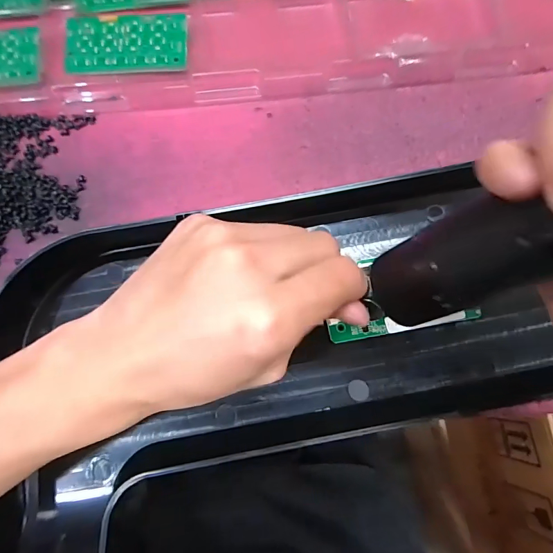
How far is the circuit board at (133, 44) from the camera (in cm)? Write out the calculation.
Endpoints: (64, 46), (187, 42)
Real size ≈ 9.4 cm
Size in the image = sqrt((187 - 64)^2 + (46 - 42)^2) = 123 px
Focal length ≈ 390 px
Depth = focal length * real size / size in the image = 390 * 9.4 / 123 = 29.8 cm
